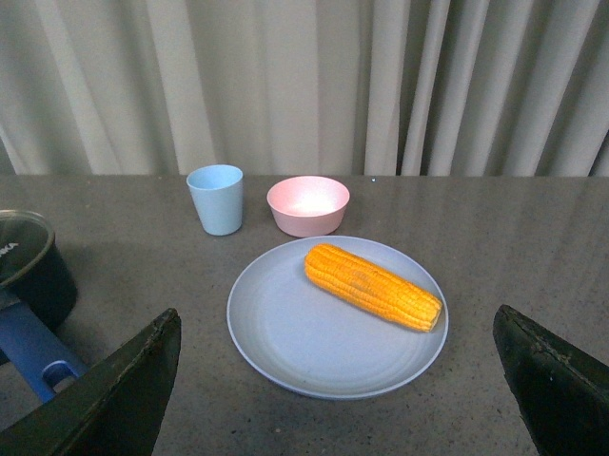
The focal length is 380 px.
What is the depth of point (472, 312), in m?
0.419
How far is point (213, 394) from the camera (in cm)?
33.6
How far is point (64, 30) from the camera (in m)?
0.591
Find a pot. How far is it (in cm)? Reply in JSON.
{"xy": [30, 271], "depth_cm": 36.6}
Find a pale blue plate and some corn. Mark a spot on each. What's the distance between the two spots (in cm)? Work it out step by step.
Pale blue plate: pixel (286, 336), depth: about 38.6 cm
Corn: pixel (373, 286), depth: about 38.8 cm
Offset across the image: about 10.2 cm
Depth offset = 38.8 - 38.6 = 0.2 cm
Distance = sqrt(offset across the image^2 + depth offset^2) = sqrt(10.2^2 + 0.2^2) = 10.2 cm
